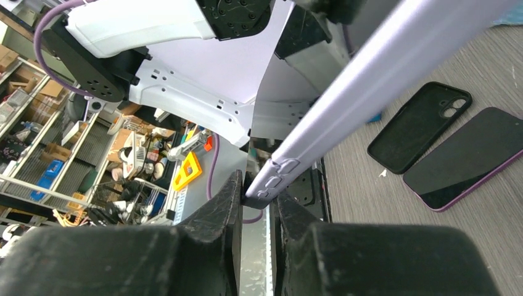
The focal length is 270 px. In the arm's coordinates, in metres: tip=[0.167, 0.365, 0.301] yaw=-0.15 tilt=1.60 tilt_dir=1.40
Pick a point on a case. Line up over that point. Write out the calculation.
Case: pixel (414, 132)
Going straight down, the gripper lands at: (419, 285)
Gap right in the image ~ 0.072 m
Gap up in the image ~ 0.200 m
Image right, in the arm's axes = (cos(yaw), sin(yaw)) = (cos(-0.15), sin(-0.15)) = (0.989, -0.149)
Image up, in the arm's axes = (-sin(yaw), cos(yaw)) = (0.149, 0.989)
Move = gap right * image right + gap up * image up = 0.072 * (0.989, -0.149) + 0.200 * (0.149, 0.989) = (0.101, 0.187) m
Target = tip + move = (0.167, 0.365) + (0.101, 0.187) = (0.268, 0.552) m
Length of the move = sqrt(0.101**2 + 0.187**2) = 0.213 m
Already lined up (within 0.02 m)? 0.213 >= 0.02, so no
